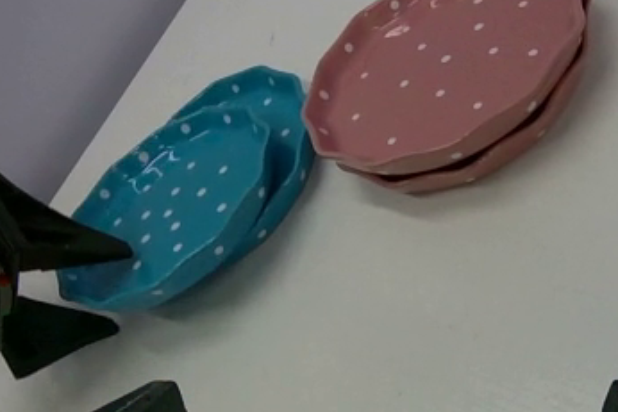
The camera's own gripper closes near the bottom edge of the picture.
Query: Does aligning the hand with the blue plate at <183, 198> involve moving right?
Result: no
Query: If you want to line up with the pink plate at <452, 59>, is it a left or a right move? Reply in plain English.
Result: In the photo, the pink plate at <452, 59> is found to the right of the gripper.
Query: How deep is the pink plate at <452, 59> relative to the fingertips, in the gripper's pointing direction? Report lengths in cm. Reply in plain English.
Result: In the pointing direction, the distance still to close between the jaws and the pink plate at <452, 59> is 32.9 centimeters.
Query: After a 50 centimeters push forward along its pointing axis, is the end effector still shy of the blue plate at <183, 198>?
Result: no
